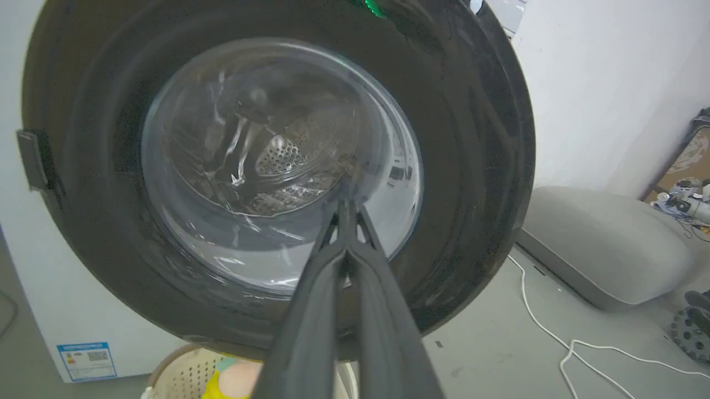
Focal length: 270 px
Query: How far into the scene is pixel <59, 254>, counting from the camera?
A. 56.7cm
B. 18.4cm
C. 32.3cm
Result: C
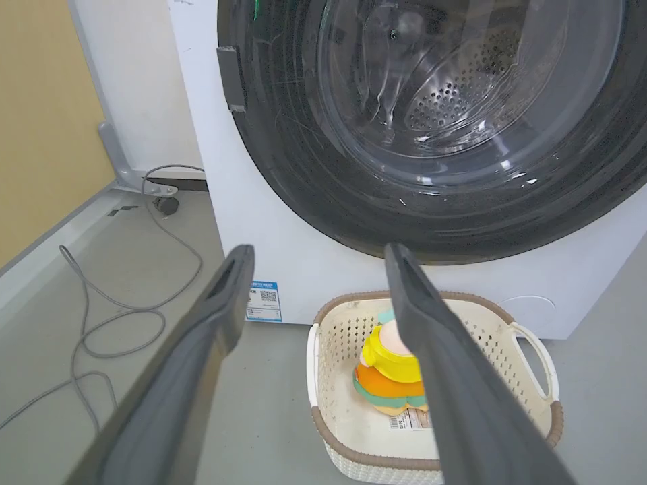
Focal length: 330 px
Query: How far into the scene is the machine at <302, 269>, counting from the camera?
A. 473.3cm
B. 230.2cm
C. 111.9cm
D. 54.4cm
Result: D
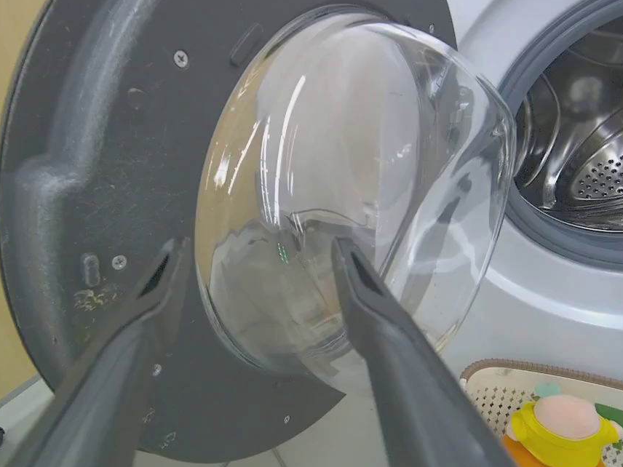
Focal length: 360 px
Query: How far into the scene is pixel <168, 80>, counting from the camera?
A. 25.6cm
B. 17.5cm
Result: B
